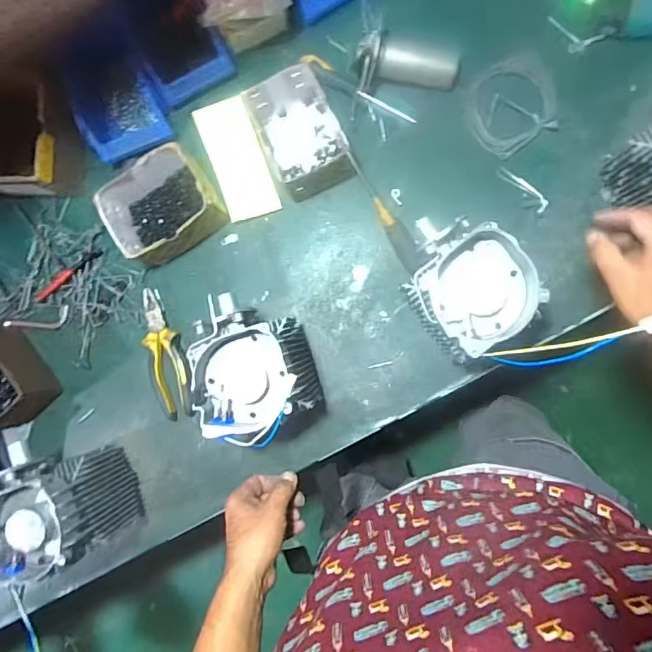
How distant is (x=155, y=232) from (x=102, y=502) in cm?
39.7

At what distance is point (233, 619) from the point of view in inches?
18.63

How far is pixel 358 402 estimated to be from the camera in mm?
755

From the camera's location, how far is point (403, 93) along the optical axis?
2.440ft

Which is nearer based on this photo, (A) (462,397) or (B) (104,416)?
(B) (104,416)

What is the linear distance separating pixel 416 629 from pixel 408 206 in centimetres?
59.0

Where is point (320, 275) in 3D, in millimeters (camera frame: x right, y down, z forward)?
(-8, -77, 765)

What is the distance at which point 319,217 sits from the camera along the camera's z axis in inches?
30.13

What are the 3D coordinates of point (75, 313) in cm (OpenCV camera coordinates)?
(-39.5, -1.9, 79.4)

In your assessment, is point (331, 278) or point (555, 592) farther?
point (331, 278)

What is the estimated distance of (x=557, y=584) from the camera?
0.26m

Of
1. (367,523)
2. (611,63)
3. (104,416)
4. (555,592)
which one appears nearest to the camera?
(555,592)

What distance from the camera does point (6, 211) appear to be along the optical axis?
82.8cm

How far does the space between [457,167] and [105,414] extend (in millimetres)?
674

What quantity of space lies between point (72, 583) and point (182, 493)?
22.6 centimetres

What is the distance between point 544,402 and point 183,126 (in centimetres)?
118.1

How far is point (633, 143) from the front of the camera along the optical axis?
59.3cm

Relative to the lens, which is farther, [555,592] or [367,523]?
[367,523]

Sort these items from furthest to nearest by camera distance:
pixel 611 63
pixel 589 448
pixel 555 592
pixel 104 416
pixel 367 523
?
pixel 589 448 → pixel 104 416 → pixel 611 63 → pixel 367 523 → pixel 555 592

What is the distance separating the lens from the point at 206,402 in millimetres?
590

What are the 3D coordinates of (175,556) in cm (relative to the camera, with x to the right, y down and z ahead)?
(-46.4, 71.2, 155.6)

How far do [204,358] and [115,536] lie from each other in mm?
412

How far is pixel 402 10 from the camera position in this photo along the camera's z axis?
0.74 m
